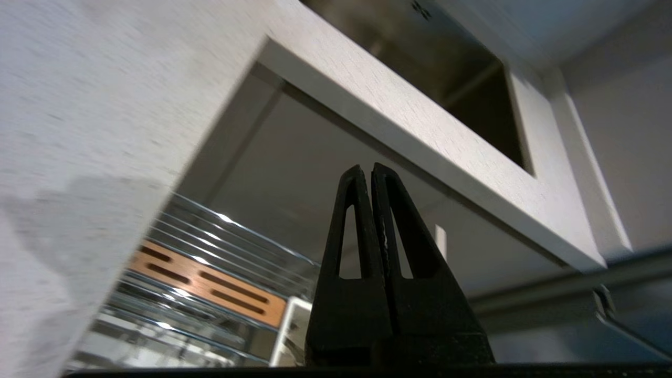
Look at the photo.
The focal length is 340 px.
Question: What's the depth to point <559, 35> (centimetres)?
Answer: About 86.9 centimetres

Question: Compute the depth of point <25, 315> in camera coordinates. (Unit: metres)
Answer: About 0.170 metres

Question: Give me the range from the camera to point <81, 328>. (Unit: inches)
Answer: About 7.2 inches

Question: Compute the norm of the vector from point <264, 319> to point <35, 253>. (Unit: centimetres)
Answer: About 35.3 centimetres

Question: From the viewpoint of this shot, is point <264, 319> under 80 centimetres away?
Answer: Yes

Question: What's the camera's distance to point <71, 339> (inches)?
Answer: About 7.0 inches

